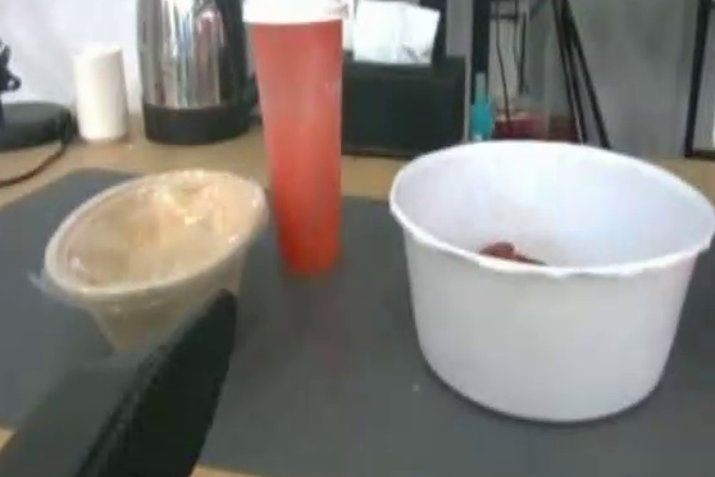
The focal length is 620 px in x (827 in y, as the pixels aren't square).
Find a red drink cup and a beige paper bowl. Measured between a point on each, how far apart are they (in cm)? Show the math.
Red drink cup: pixel (299, 122), depth ≈ 52.7 cm
Beige paper bowl: pixel (155, 242), depth ≈ 53.0 cm
Gap across the image ≈ 14.5 cm
Depth gap = 53.0 − 52.7 = 0.3 cm
Total distance = √(gap across the image² + depth gap²) = √(14.5² + 0.3²) = 14.5 cm
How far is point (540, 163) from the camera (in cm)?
56.8
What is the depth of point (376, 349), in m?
0.480
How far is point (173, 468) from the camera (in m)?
0.097
